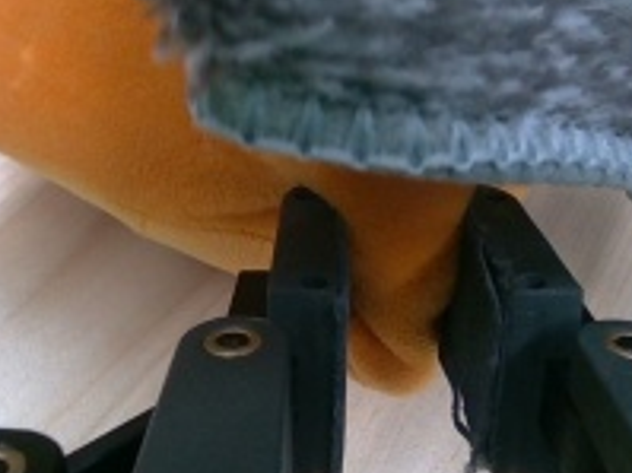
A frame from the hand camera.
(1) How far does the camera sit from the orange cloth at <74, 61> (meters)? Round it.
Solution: 0.11
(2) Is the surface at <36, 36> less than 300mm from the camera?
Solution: Yes.
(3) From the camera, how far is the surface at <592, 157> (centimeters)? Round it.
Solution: 8
